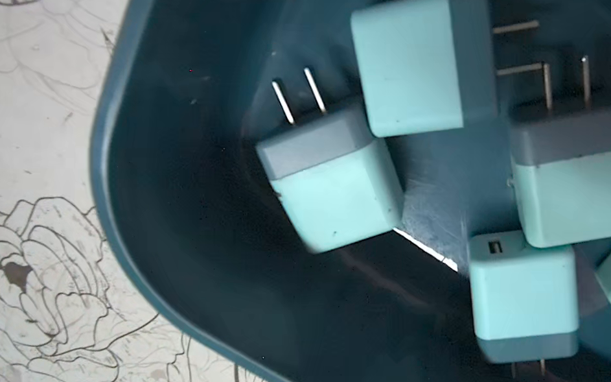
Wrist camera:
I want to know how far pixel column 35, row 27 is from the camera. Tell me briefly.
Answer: Around 206 mm.
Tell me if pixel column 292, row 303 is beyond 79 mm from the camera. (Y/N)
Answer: Y.
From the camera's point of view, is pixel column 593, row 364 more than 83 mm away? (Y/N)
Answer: Y.
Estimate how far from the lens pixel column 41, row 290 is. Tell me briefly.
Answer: I'd estimate 255 mm.
